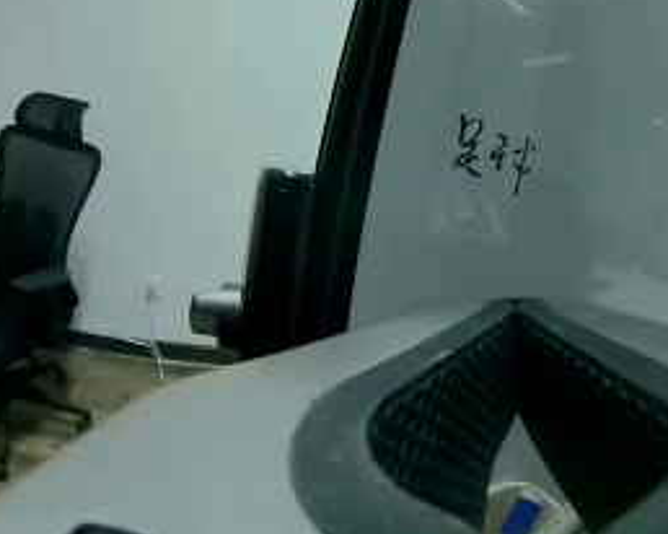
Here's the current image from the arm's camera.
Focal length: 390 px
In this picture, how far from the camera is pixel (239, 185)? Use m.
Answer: The camera is 2.01 meters from pixel (239, 185).
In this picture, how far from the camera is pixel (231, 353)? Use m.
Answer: The camera is 0.16 meters from pixel (231, 353).
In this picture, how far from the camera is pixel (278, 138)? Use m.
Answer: The camera is 1.98 meters from pixel (278, 138).
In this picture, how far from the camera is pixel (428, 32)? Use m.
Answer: The camera is 0.14 meters from pixel (428, 32).
